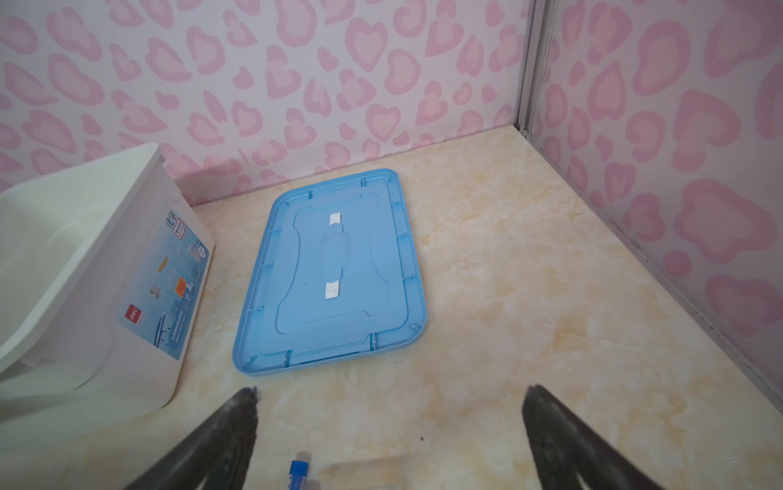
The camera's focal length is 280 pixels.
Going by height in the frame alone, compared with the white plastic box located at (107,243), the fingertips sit lower.
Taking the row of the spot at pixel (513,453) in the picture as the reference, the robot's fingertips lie above it.
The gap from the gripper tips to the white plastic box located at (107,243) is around 35.1 cm.
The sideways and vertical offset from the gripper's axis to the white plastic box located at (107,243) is 28.9 cm to the left and 3.8 cm down.
